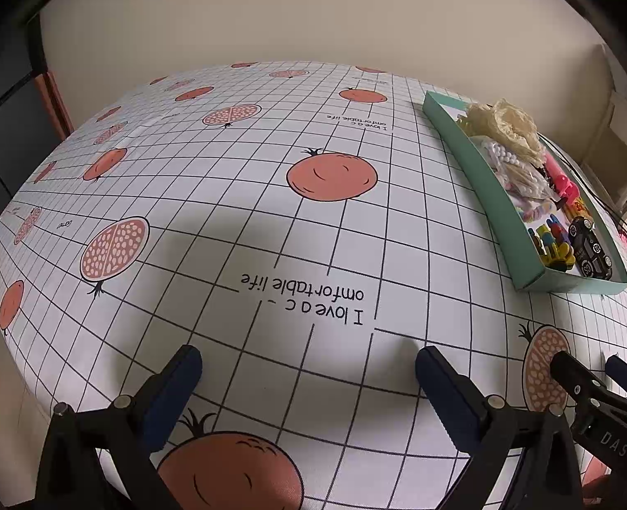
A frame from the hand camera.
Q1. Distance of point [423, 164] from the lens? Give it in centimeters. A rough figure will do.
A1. 21 cm

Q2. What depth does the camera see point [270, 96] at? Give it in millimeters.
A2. 306 mm

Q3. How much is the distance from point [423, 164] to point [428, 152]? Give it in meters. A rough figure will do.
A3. 0.03 m

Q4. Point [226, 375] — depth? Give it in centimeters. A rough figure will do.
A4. 10 cm

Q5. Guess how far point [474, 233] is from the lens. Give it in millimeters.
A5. 161 mm

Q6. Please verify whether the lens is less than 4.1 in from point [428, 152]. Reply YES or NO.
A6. NO

